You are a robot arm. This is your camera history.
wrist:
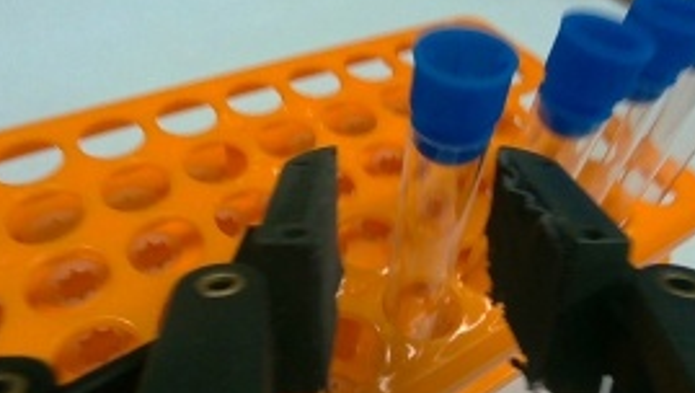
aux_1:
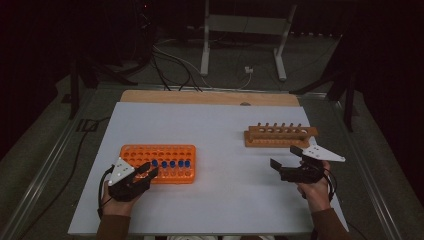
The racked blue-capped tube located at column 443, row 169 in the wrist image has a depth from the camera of 8.6 cm.
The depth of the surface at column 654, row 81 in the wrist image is 11.1 cm.
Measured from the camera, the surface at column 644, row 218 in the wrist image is 16.1 cm away.
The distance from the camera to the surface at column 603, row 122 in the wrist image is 9.4 cm.
